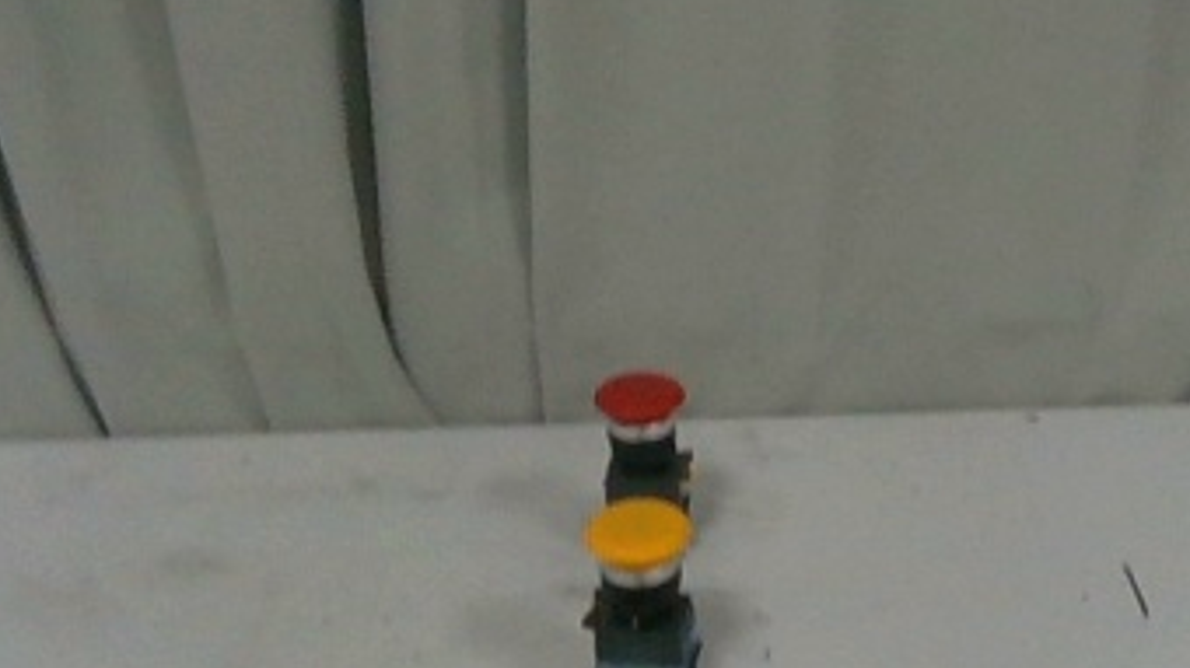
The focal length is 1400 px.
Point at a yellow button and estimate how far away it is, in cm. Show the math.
Location: (638, 533)
Endpoints: (586, 535), (691, 535)
Size in the image = 691 − 586 = 105 px
True size ≈ 3.7 cm
Distance from the camera = focal length × true size / size in the image = 1400 × 3.7 / 105 = 49.3 cm
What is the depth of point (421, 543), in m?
0.62
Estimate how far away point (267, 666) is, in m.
0.55
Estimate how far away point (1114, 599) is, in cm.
57.1
